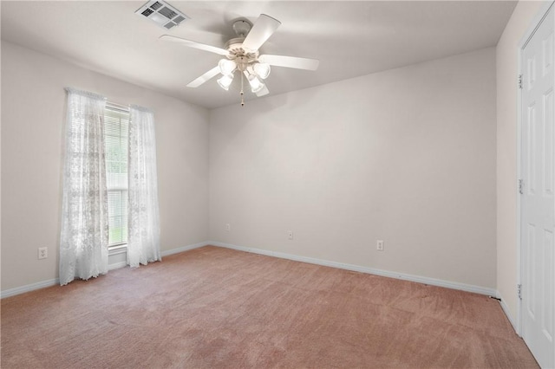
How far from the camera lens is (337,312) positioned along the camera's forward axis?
244 cm

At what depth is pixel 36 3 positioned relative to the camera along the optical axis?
2162 mm

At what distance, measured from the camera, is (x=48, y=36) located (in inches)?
103

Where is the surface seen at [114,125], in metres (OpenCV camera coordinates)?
(-2.30, -0.84, 3.77)

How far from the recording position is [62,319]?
2.30 m

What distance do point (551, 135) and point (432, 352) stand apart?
159cm

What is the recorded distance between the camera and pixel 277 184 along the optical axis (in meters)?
4.29

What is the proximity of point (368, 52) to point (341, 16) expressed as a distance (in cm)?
77

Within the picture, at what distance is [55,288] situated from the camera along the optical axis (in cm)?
298

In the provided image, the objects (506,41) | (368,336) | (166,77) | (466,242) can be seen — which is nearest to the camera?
(368,336)

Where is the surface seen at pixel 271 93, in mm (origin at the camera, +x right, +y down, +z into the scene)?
(-90, -1449, 4270)

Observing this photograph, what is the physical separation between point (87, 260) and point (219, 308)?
193 centimetres

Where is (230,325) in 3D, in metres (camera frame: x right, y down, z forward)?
(-0.39, 1.17, 2.22)

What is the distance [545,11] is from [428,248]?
2340 millimetres

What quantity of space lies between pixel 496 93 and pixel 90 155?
465 cm

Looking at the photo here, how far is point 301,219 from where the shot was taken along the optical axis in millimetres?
4062

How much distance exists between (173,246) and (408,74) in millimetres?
4258

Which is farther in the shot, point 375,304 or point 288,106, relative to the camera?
point 288,106

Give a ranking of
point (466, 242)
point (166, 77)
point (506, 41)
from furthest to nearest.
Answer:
point (166, 77) > point (466, 242) > point (506, 41)

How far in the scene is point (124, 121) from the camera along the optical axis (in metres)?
3.88

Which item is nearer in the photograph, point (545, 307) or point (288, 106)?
point (545, 307)

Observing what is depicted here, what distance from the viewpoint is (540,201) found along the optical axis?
1.73 meters

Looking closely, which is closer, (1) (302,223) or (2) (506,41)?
(2) (506,41)
